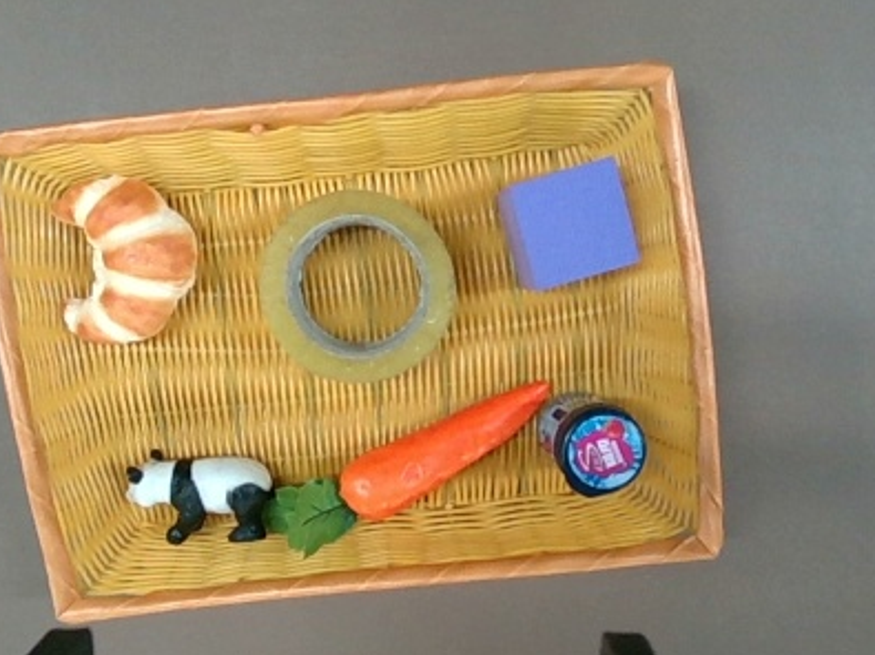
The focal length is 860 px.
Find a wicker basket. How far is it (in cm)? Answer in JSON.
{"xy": [209, 388], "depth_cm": 54.7}
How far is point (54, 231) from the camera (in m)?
0.516
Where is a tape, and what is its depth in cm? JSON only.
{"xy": [353, 361], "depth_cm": 50.1}
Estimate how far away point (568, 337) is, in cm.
54.3
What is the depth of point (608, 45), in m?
0.530
